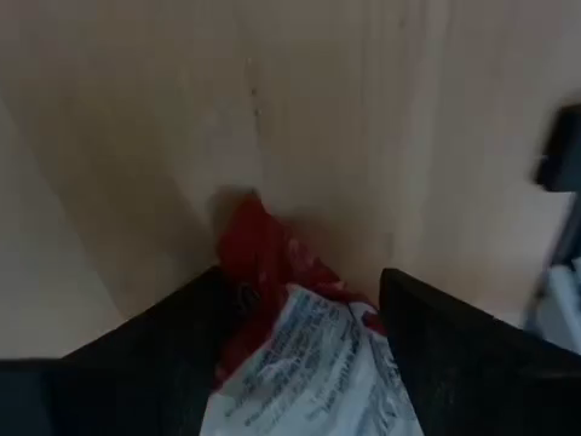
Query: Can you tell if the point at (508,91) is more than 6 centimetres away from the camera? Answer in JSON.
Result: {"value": true}
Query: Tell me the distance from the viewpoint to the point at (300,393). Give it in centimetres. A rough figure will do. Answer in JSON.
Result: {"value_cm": 10}
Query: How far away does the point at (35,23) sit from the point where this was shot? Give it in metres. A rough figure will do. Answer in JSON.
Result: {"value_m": 0.07}
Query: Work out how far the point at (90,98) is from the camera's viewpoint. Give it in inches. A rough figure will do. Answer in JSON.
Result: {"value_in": 3}
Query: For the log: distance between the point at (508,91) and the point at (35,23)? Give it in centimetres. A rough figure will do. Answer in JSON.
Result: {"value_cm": 12}
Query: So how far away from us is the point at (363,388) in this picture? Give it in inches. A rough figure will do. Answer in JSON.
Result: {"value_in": 4}
